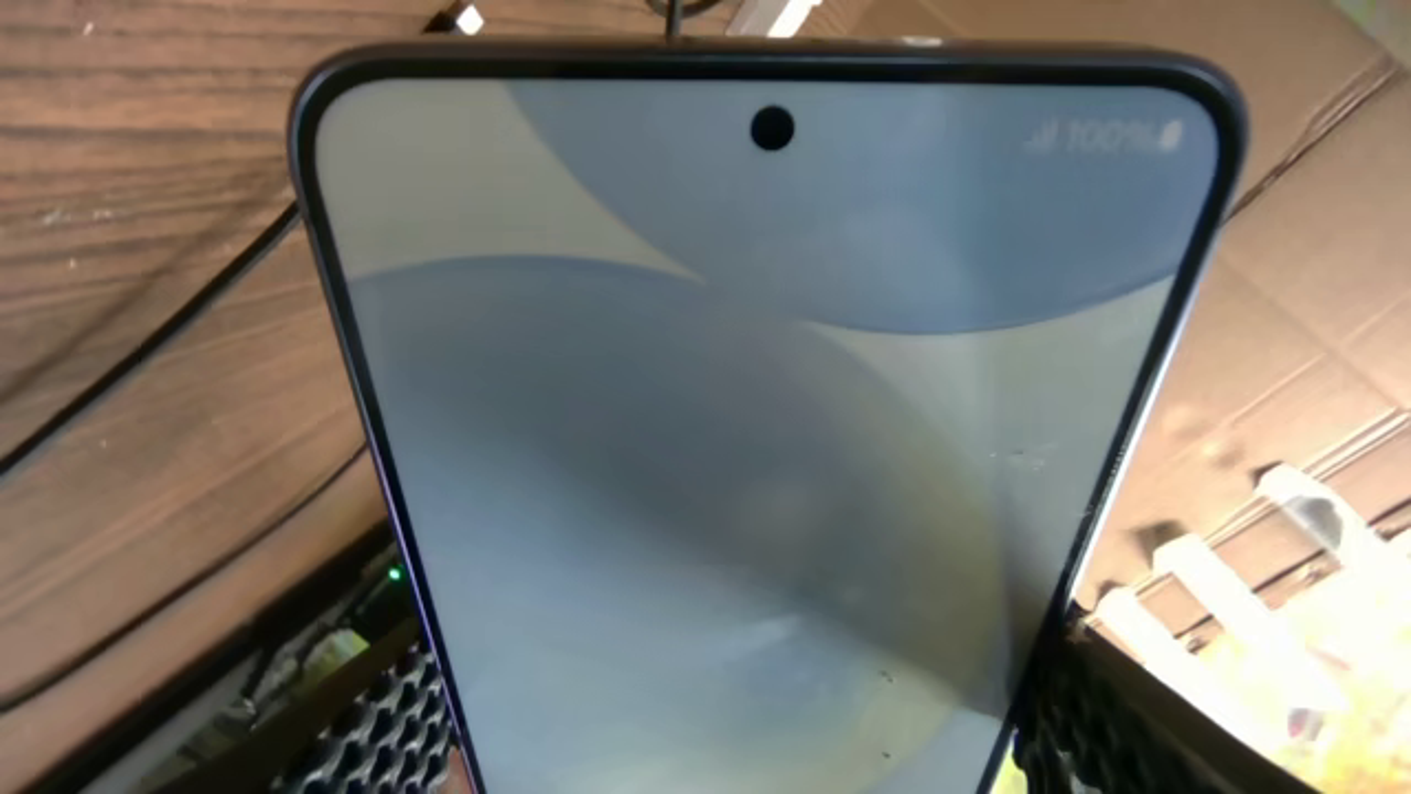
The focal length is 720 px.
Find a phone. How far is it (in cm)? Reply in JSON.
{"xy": [761, 287], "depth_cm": 6.8}
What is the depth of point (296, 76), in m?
0.173
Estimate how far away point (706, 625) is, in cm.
8.9
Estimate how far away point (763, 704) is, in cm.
9.6
